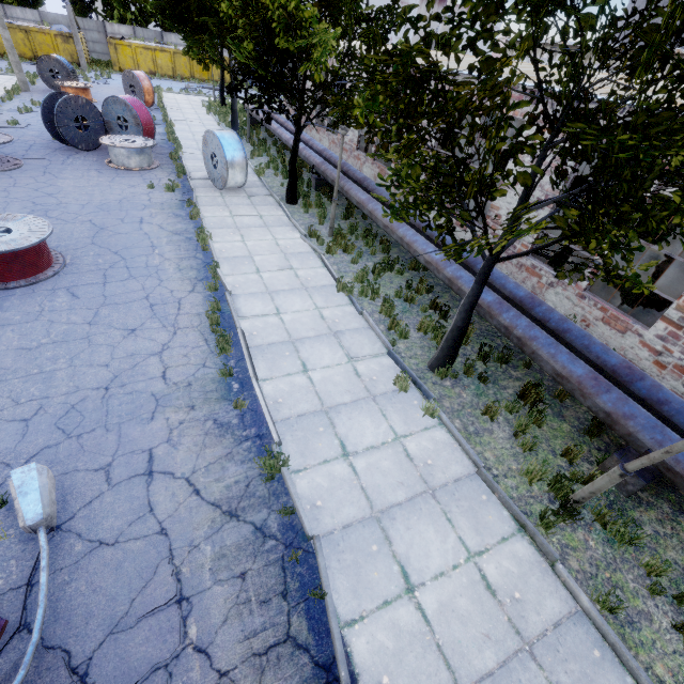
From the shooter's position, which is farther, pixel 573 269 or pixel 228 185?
pixel 228 185

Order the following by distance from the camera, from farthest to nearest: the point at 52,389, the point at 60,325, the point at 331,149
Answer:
1. the point at 331,149
2. the point at 60,325
3. the point at 52,389

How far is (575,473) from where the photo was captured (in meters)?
5.78

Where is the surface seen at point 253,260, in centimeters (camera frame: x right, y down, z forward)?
(-260, -241, 1008)

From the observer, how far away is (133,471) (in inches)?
195

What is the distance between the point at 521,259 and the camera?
1048cm

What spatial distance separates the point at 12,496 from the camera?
4.19 meters

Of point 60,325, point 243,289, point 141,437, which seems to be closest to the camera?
point 141,437

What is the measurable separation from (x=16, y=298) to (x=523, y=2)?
1020 cm

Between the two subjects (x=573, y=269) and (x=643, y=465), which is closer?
(x=643, y=465)

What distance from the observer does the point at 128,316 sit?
24.4 feet

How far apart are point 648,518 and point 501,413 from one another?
2.62 metres

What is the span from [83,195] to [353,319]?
10761 millimetres

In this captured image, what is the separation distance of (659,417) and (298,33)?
39.7ft

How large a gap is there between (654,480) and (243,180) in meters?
15.0

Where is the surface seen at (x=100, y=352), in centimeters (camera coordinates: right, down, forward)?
(-464, 20, 658)

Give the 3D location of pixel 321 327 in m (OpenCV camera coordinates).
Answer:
(-0.49, -0.34, 8.11)

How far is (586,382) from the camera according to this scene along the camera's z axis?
19.9ft

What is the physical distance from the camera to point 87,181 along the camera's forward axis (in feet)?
42.0

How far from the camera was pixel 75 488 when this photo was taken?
467 centimetres

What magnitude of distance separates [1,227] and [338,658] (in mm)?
10723

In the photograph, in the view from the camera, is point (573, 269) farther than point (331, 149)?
No

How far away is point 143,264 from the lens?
29.8 ft
